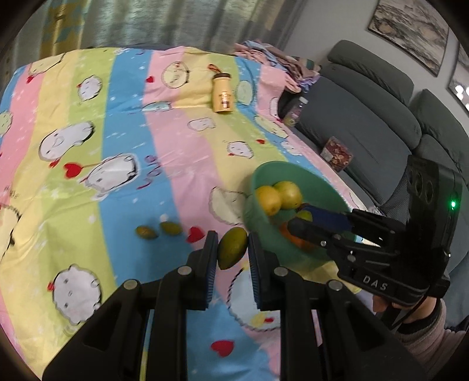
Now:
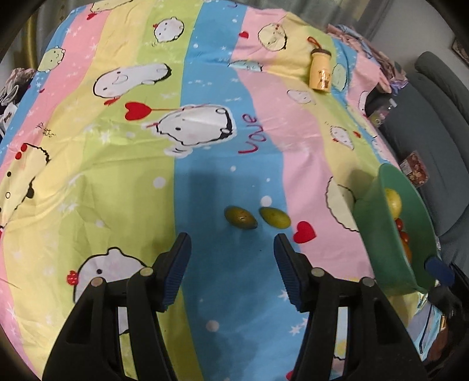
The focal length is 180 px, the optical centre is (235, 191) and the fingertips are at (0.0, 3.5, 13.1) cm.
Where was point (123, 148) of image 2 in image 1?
[67, 200]
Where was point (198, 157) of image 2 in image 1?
[111, 198]
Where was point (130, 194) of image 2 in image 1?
[76, 229]
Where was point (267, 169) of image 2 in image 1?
[160, 195]
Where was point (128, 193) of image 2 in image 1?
[74, 229]
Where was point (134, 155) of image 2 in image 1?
[75, 204]
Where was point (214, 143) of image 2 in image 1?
[123, 185]
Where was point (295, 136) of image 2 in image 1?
[185, 163]
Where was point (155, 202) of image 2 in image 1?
[91, 232]
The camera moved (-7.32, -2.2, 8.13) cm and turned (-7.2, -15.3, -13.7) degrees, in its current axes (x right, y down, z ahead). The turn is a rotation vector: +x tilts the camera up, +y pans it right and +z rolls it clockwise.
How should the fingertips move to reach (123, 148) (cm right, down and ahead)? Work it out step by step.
Same point in image 1: (67, 200)
Lens distortion: too large to triangulate
Depth by eye ≈ 15.8 cm
Right of the camera ≈ -11.7 cm
Down from the camera ≈ -4.5 cm
Offset = (right, down, depth) − fingertips = (-11.7, -4.5, 15.8) − (0.0, 3.5, 13.1) = (-11.7, -8.0, 2.7) cm
Between the fingers? no
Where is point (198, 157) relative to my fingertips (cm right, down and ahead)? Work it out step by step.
Same point in image 1: (111, 198)
Lens distortion: too large to triangulate
Depth by eye ≈ 17.0 cm
Right of the camera = (x − centre x) × depth ÷ focal length = (198 − 235) × 17.0 ÷ 180 = -3.5 cm
Down from the camera = (y − centre y) × depth ÷ focal length = (157 − 191) × 17.0 ÷ 180 = -3.2 cm
Offset = (right, down, depth) − fingertips = (-3.5, -3.2, 17.0) − (0.0, 3.5, 13.1) = (-3.5, -6.7, 3.9) cm
Between the fingers? no
